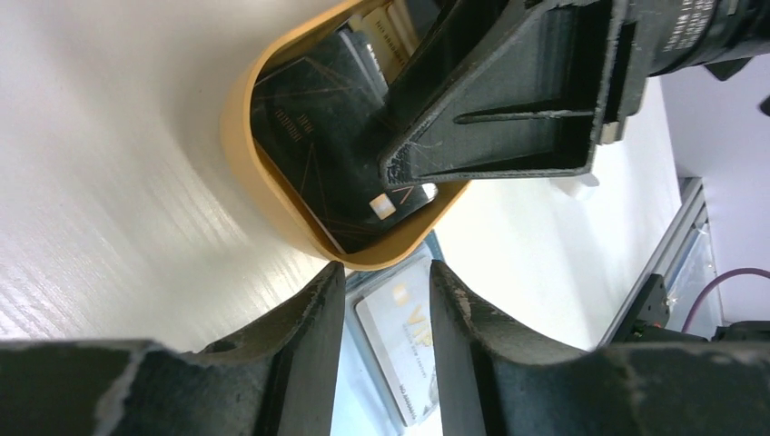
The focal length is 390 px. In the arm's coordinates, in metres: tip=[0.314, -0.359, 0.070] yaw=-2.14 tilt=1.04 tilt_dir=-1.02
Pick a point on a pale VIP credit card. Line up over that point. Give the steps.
Pale VIP credit card: at (394, 309)
Spot straight below the gripper: (364, 264)
Gap right in the picture ≈ 0.042 m
Gap up in the picture ≈ -0.030 m
Picture right, in the arm's axes = (cos(yaw), sin(yaw)) = (cos(-2.14), sin(-2.14)) = (-0.539, -0.842)
Picture up, in the arm's axes = (-sin(yaw), cos(yaw)) = (0.842, -0.539)
Move = gap right × picture right + gap up × picture up = 0.042 × (-0.539, -0.842) + (-0.030) × (0.842, -0.539) = (-0.048, -0.019) m
Goal = tip + move = (0.314, -0.359) + (-0.048, -0.019) = (0.266, -0.378) m
Length of the move = √((-0.048)² + (-0.019)²) = 0.052 m
Lined up already (within 0.02 m)? 0.052 ≥ 0.02, so no
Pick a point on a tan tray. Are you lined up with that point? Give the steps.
Tan tray: at (271, 191)
Spot straight below the gripper: (364, 264)
Gap right in the picture ≈ -0.039 m
Gap up in the picture ≈ 0.028 m
Picture right, in the arm's axes = (cos(yaw), sin(yaw)) = (cos(-2.14), sin(-2.14)) = (-0.539, -0.842)
Picture up, in the arm's axes = (-sin(yaw), cos(yaw)) = (0.842, -0.539)
Move = gap right × picture right + gap up × picture up = -0.039 × (-0.539, -0.842) + 0.028 × (0.842, -0.539) = (0.045, 0.018) m
Goal = tip + move = (0.314, -0.359) + (0.045, 0.018) = (0.359, -0.341) m
Length of the move = √(0.045² + 0.018²) = 0.048 m
Lined up (within 0.02 m)? 0.048 ≥ 0.02, so no
